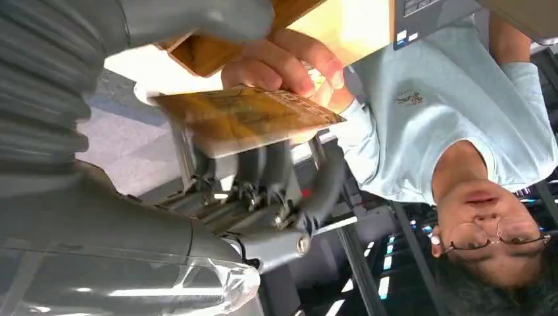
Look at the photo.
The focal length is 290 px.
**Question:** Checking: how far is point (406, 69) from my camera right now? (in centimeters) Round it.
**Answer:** 65 centimeters

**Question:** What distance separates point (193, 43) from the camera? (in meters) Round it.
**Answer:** 0.24 meters

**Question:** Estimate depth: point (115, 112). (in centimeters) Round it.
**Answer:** 175 centimeters

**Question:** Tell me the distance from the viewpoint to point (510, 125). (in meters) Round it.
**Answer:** 0.60 meters

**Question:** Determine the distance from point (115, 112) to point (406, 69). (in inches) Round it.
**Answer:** 67 inches

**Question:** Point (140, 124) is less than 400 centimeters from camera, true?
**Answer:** Yes

